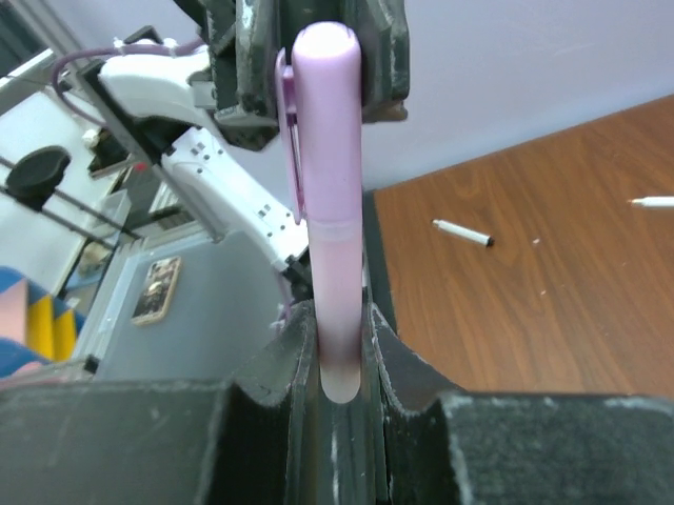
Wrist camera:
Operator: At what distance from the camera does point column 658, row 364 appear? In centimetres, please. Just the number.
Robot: 43.0
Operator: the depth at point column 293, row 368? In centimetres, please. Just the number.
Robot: 8.5
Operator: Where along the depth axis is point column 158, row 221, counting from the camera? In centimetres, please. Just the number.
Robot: 114.6
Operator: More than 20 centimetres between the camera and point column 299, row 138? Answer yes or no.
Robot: No
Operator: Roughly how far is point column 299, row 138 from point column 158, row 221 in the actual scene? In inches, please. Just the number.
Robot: 46.3
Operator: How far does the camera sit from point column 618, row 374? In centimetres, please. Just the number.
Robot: 43.8
